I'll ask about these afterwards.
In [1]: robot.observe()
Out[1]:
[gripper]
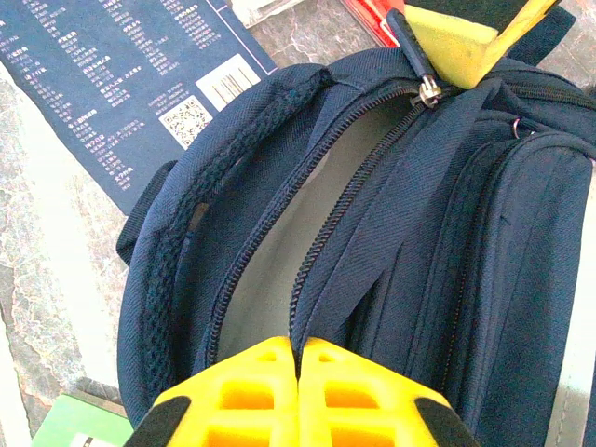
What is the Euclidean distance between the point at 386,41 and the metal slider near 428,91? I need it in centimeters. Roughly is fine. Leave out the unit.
14

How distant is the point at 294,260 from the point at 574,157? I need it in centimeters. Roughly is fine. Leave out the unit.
13

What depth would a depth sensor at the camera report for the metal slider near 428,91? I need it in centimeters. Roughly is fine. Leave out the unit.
13

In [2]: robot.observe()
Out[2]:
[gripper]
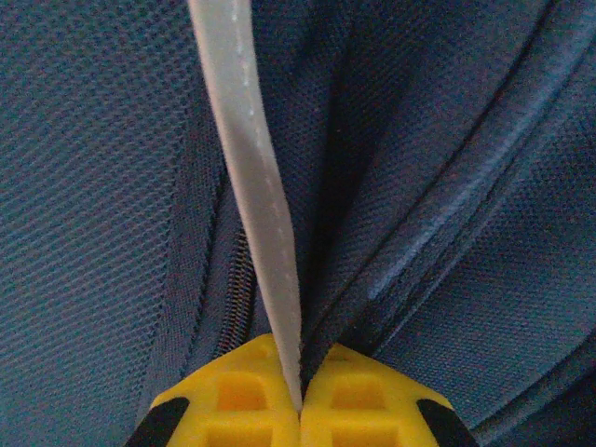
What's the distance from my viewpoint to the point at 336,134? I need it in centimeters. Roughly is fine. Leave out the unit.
8

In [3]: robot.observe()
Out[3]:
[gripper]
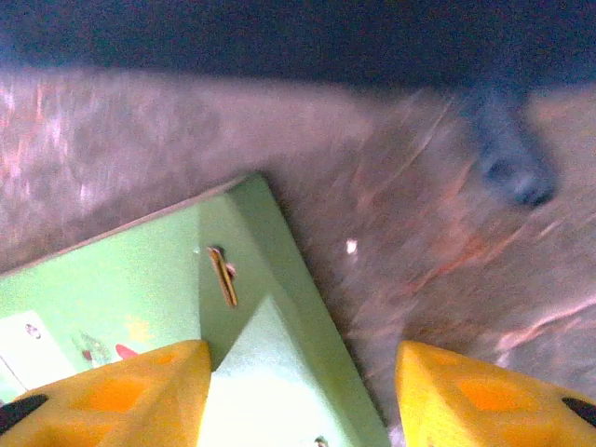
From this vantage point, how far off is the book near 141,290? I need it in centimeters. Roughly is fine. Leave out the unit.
9

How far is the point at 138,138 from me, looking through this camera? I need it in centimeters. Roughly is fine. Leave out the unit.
9

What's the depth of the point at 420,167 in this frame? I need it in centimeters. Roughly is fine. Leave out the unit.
8

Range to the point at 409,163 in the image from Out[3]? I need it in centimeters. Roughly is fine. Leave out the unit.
8

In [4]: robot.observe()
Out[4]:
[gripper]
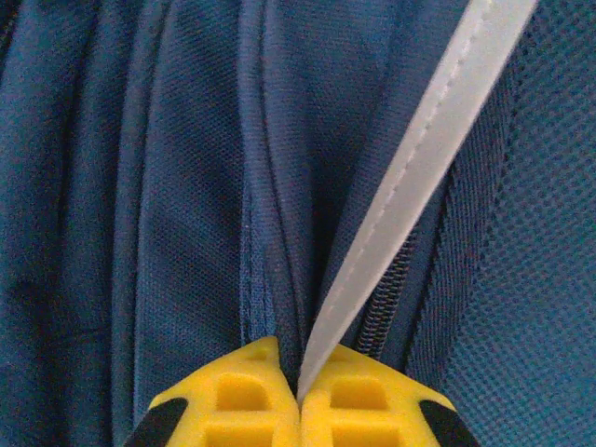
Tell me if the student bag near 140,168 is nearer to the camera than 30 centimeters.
Yes

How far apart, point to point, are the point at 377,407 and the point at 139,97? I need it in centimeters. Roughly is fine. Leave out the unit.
10

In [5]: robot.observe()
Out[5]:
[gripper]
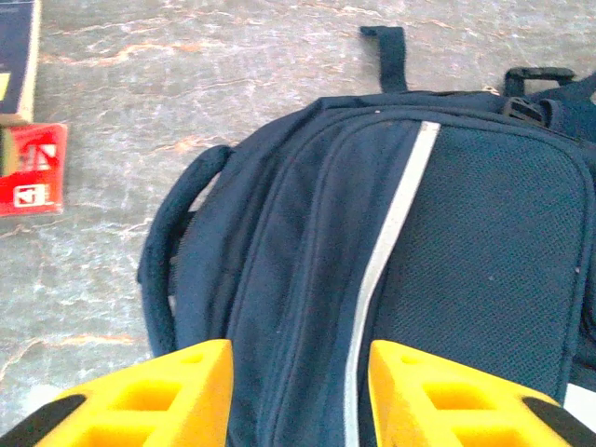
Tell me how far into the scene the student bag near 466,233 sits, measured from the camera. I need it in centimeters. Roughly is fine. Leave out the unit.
20

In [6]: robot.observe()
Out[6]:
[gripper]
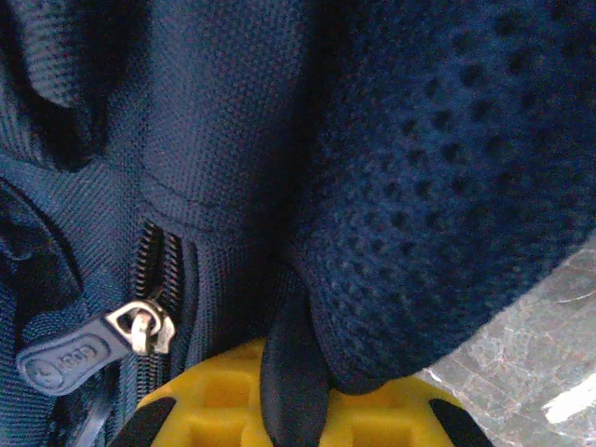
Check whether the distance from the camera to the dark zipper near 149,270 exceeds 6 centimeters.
Yes

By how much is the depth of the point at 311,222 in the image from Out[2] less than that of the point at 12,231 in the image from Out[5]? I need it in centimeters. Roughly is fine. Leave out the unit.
21

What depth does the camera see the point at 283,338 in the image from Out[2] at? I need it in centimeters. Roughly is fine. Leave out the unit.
7

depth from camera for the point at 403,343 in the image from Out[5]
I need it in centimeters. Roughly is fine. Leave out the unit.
19

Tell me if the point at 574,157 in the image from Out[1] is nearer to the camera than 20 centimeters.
Yes

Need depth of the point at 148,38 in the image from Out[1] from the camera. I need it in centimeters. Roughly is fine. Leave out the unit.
21

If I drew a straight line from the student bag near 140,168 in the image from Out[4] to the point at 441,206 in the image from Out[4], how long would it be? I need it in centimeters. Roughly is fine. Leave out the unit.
9

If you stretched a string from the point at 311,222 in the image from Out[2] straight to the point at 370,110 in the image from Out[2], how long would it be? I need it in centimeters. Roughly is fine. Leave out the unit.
3

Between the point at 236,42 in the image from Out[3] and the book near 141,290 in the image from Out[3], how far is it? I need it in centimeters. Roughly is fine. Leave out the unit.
6

